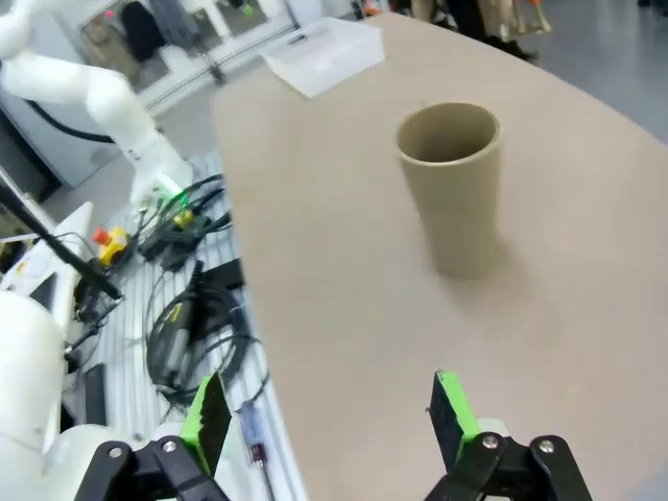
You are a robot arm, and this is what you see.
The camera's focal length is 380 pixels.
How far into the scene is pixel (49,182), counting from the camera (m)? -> 3.95
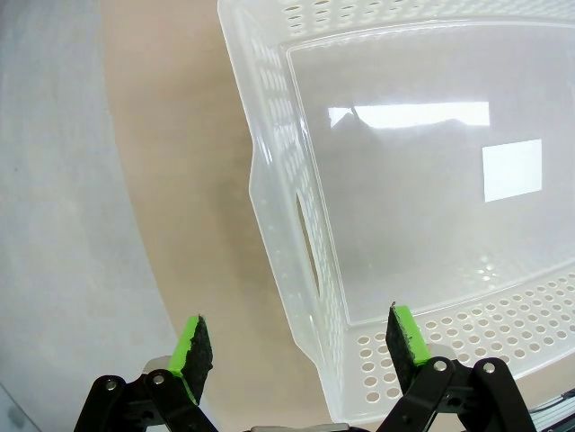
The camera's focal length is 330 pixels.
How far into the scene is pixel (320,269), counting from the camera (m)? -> 0.16
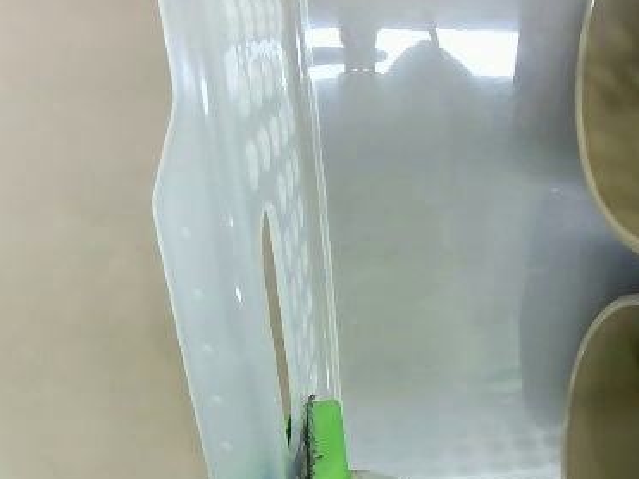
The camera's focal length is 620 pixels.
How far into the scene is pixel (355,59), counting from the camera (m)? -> 0.16
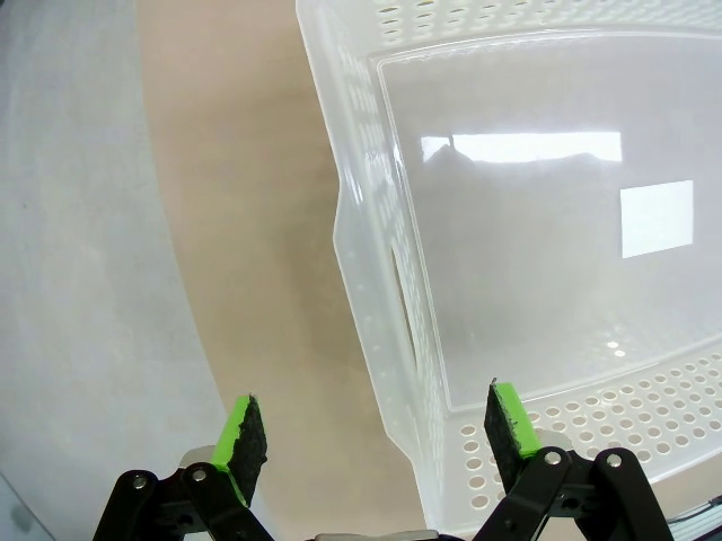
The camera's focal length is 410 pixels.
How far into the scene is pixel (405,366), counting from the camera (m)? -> 0.12
